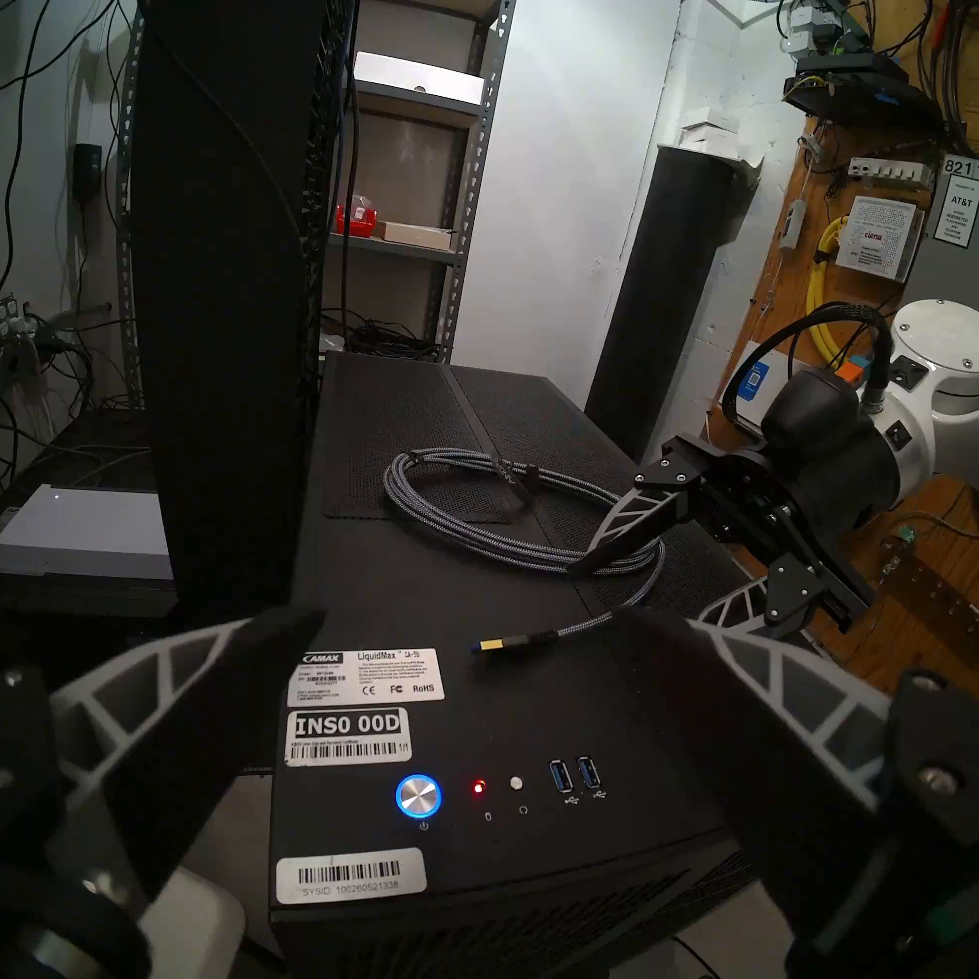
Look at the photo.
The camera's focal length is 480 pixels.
Query: I want to know how far the blue-lit power button is from the camera. (in millimeters)
Result: 179 millimetres
Query: What is the length of the white barcode sticker at column 368, row 735 at its widest or tallest, whichever is longer? (in millimeters)
Result: 52 millimetres
Query: For this image, determine the depth of the white barcode sticker at column 368, row 735. (in millimeters)
Result: 195 millimetres
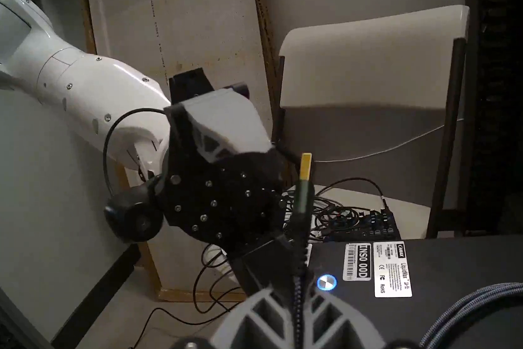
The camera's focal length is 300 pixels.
Query: I want to know how far the white barcode sticker at column 390, row 262 is from the camera. (in millimeters)
Result: 281 millimetres
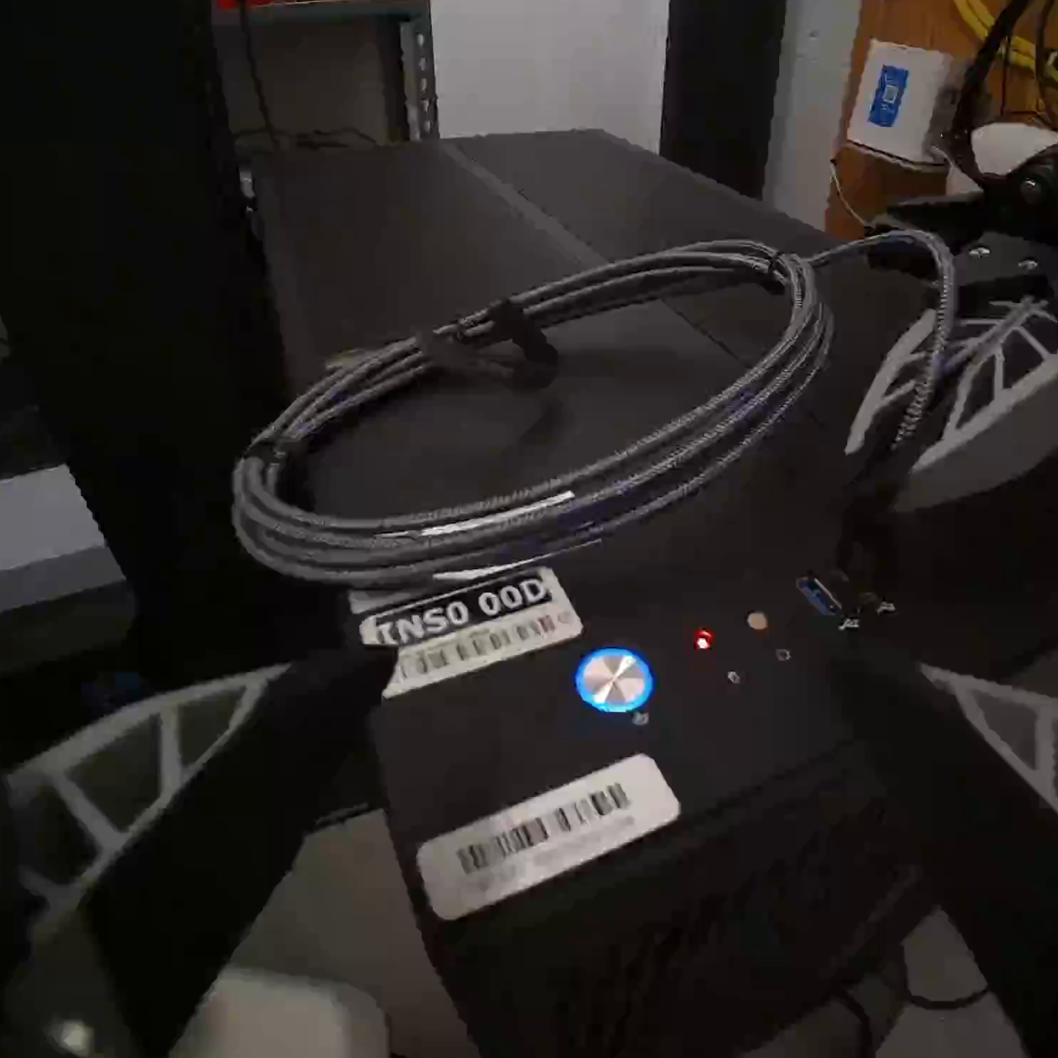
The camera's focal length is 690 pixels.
Query: I want to know how far the blue power button is from the camera. (in millimeters)
Result: 160 millimetres
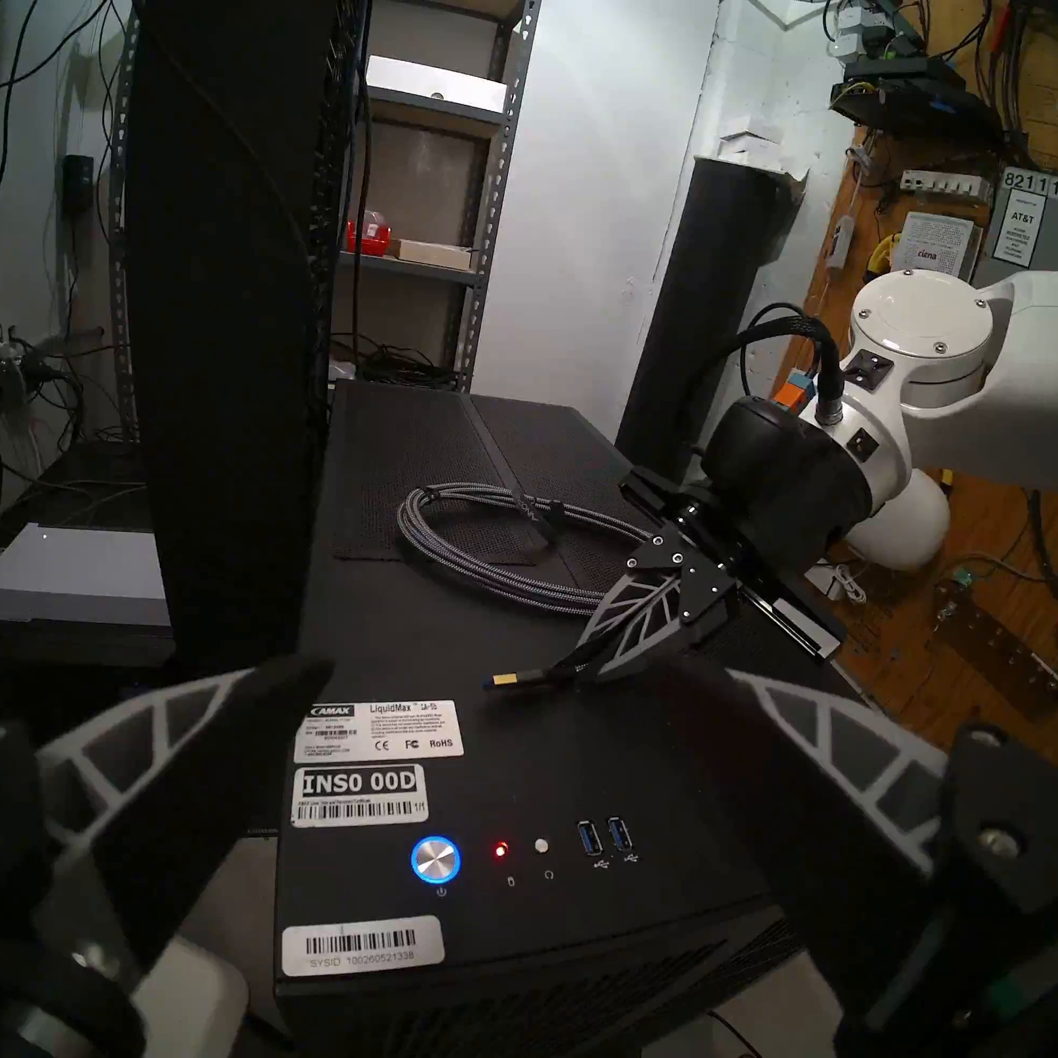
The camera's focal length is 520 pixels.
Query: I want to know how far the blue-lit power button is from the camera. (in millimeters)
Result: 179 millimetres
